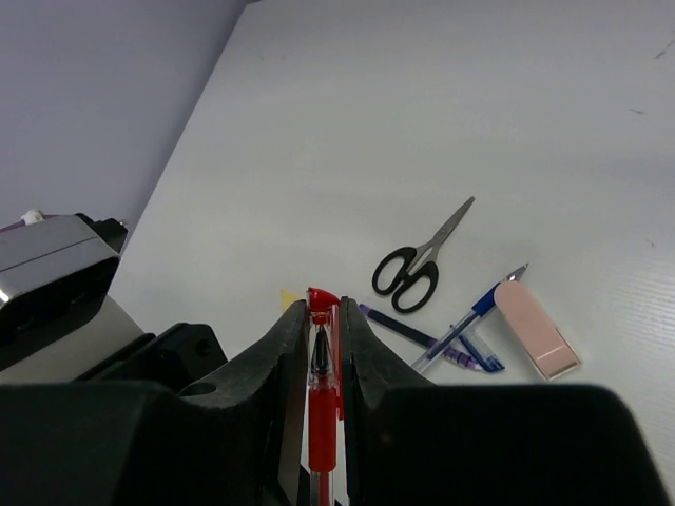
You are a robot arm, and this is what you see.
> What is the distance between the camera and the scissors at 418,270 in mm?
It's about 354 mm away.
> What's the difference between how far the spot at pixel 311,30 is and how far the red pen at 322,421 is from the camera in mm?
Approximately 457 mm.
> Which is further into the scene, the pink eraser block at 535,329 or the spot at pixel 493,242?
The spot at pixel 493,242 is more distant.
> what depth is the spot at pixel 563,309 at
(Unit: mm)
About 285 mm from the camera.
